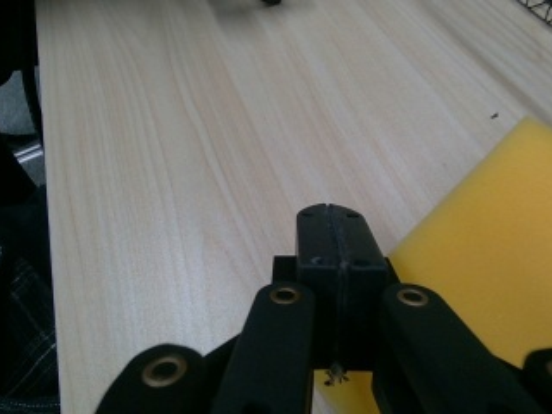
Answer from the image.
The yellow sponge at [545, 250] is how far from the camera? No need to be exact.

roughly 13 centimeters

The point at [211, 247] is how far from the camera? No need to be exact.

roughly 16 centimeters

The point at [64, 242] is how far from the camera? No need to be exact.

roughly 17 centimeters

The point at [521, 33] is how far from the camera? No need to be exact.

roughly 18 centimeters

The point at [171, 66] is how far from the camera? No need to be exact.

roughly 22 centimeters

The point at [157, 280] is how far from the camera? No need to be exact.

roughly 16 centimeters

